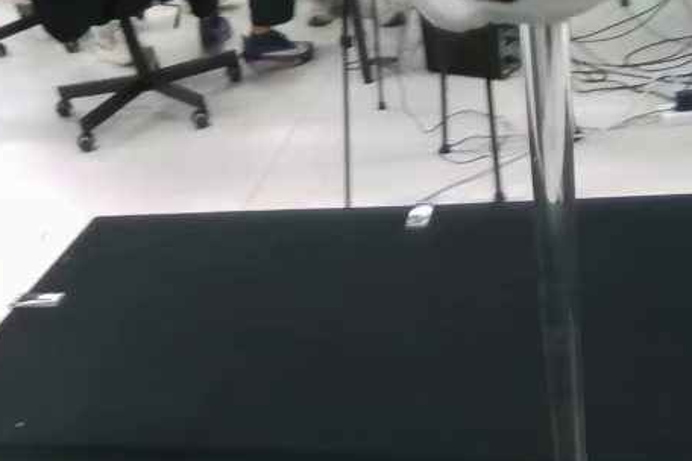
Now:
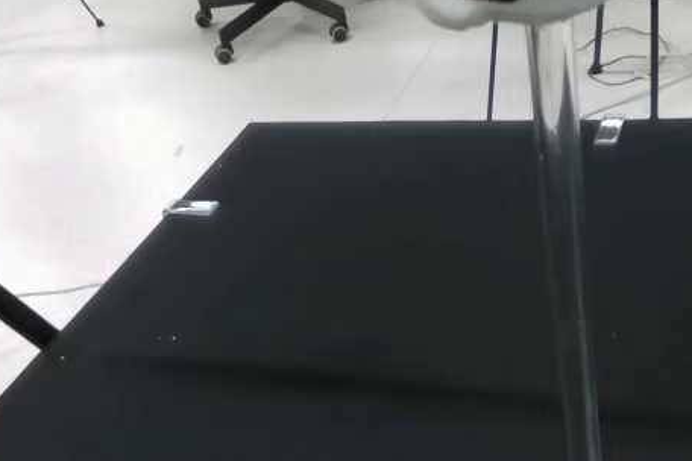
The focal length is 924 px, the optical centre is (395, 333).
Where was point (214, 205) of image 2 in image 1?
[60, 296]
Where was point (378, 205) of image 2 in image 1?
[215, 290]
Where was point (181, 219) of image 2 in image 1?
[26, 311]
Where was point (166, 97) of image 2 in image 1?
[26, 187]
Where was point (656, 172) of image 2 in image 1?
[460, 250]
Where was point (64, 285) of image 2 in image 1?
out of view
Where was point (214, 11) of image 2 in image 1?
[74, 101]
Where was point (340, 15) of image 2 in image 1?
[200, 103]
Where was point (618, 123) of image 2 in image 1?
[428, 209]
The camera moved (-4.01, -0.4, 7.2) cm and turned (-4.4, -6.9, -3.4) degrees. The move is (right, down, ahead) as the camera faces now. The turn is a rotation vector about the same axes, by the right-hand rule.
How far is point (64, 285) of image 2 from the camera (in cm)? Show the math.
Same point in image 1: out of view, so can't triangulate
Depth ≈ 211.1 cm
